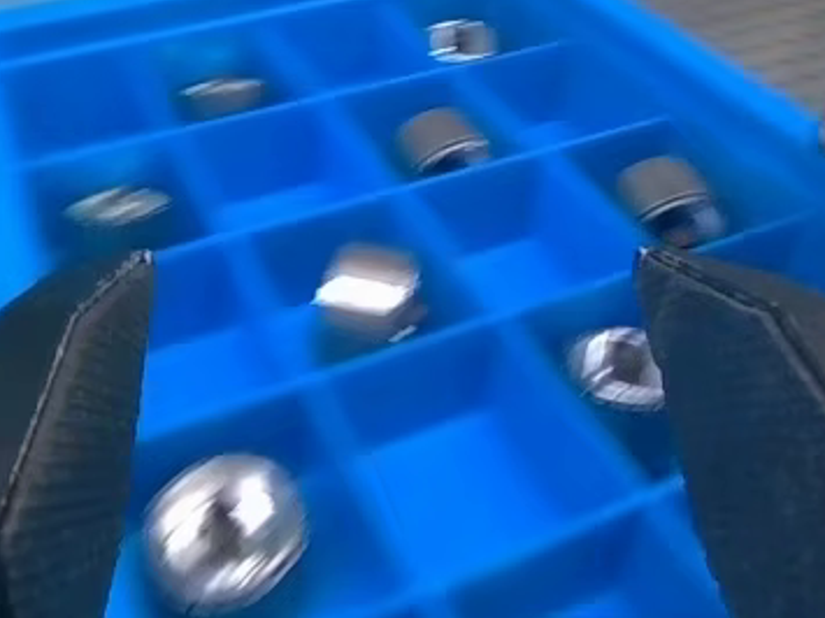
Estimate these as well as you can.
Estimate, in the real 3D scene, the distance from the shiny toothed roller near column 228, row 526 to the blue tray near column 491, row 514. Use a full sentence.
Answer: A straight line from the shiny toothed roller near column 228, row 526 to the blue tray near column 491, row 514 would be 6.3 centimetres long.
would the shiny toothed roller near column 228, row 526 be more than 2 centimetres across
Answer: yep
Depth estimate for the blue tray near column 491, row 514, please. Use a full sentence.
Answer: The depth of the blue tray near column 491, row 514 is 21.1 centimetres.
